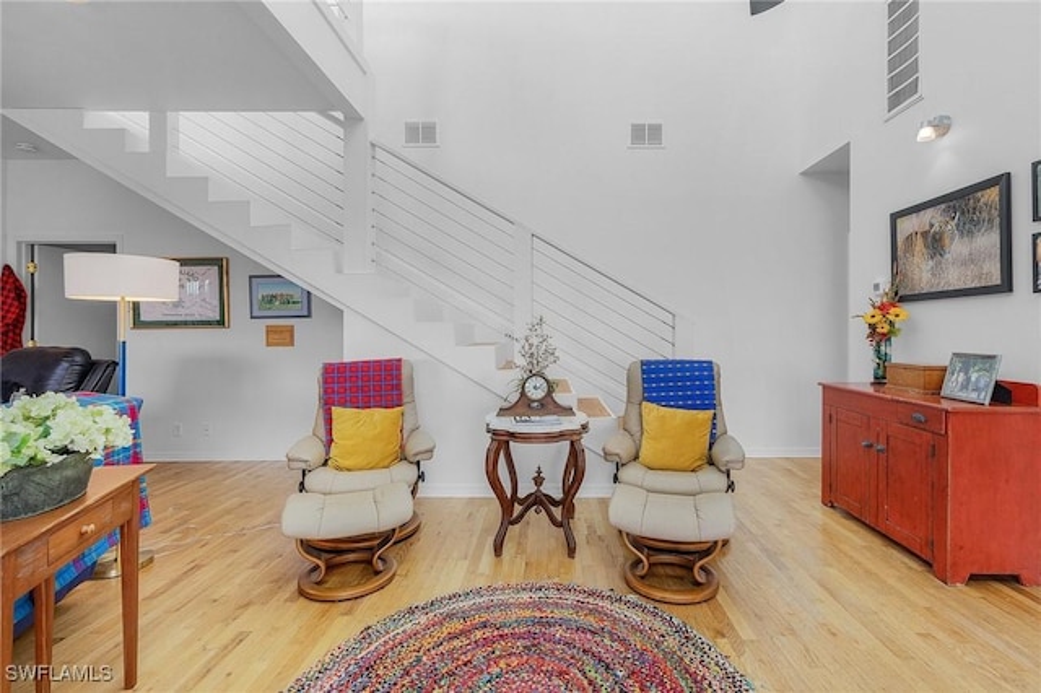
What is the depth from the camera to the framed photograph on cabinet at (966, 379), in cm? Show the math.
Edges: (945, 372), (996, 380)
Real size across the view ≈ 26.6 cm
Size in pixels = √((996 − 945)² + (380 − 372)²) = 52 px
Focal length ≈ 480 px
Depth = focal length × real size / size in pixels = 480 × 26.6 / 52 = 245.5 cm
